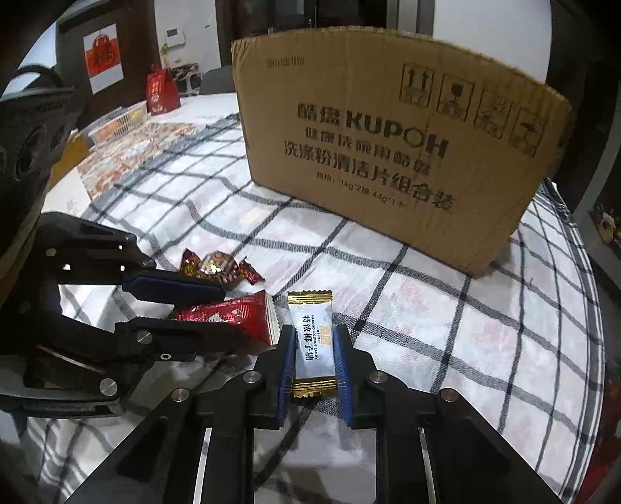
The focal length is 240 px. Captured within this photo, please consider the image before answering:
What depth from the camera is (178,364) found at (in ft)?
0.403

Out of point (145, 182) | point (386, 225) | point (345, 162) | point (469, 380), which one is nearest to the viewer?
point (469, 380)

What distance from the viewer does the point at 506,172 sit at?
92mm

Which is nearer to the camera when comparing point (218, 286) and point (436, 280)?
point (218, 286)

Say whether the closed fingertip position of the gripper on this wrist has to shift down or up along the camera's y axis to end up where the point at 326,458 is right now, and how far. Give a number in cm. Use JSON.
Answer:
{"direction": "down", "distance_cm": 6.3}

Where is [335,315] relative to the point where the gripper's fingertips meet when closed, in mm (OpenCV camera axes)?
(12, -6, 17)

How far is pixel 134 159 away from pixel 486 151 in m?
0.537

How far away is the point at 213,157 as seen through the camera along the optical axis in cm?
29.1

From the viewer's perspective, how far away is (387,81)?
0.318ft

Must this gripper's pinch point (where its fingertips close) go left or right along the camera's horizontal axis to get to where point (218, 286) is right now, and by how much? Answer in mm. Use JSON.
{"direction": "left", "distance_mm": 55}

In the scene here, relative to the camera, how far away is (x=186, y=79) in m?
1.333

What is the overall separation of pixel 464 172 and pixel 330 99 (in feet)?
0.304

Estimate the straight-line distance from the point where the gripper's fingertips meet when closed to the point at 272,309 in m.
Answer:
0.028

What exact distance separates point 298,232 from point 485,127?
0.154 metres

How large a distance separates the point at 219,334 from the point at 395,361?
9.8 centimetres

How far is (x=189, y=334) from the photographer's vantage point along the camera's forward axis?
0.093 metres

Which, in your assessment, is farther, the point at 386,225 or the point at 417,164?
the point at 386,225

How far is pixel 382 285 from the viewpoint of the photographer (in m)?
0.159

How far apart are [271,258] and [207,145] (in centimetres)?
28.0

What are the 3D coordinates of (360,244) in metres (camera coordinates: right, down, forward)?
(0.036, -0.018, 0.183)

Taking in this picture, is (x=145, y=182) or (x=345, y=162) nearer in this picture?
(x=345, y=162)

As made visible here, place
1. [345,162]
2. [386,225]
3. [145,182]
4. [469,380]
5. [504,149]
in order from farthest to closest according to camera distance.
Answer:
[145,182] > [386,225] > [345,162] > [469,380] > [504,149]

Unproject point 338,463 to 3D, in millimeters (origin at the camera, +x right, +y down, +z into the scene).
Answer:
(13, 102, 93)

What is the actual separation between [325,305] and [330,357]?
1.13 inches

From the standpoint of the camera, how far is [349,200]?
181mm

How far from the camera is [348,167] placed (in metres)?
0.157

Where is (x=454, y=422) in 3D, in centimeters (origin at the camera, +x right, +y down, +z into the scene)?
(4.4, 4.9, 5.4)
